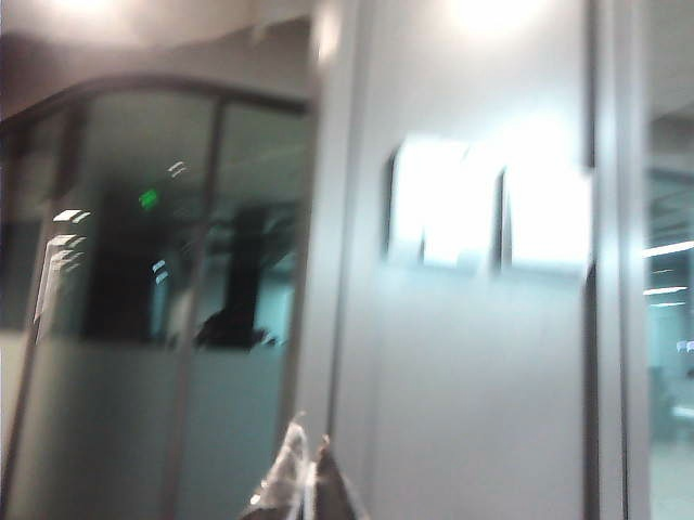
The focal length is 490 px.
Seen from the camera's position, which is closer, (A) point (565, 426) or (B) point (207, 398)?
(A) point (565, 426)

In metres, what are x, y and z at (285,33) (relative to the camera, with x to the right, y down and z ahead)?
(-0.322, -1.044, 2.259)

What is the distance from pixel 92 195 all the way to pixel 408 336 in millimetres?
2731

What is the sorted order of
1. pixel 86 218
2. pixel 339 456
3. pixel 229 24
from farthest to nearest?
pixel 86 218, pixel 229 24, pixel 339 456

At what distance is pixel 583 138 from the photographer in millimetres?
458

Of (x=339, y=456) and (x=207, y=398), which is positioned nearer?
(x=339, y=456)

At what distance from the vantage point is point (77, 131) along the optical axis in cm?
255.9

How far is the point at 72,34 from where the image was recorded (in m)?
2.015

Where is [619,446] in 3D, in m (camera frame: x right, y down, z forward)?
(0.224, 0.158, 0.420)

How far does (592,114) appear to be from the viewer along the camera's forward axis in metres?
0.465

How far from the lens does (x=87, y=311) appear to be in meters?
2.519

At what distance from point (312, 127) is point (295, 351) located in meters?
0.179

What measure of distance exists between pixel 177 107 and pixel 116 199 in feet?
2.127

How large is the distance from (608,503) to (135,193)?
2.779 meters

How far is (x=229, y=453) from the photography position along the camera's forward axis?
246.7 cm

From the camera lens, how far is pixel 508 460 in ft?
1.290

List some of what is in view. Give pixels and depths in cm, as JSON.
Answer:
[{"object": "dark glazed partition", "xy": [164, 272], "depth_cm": 268.4}]

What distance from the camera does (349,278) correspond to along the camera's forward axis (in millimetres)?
370
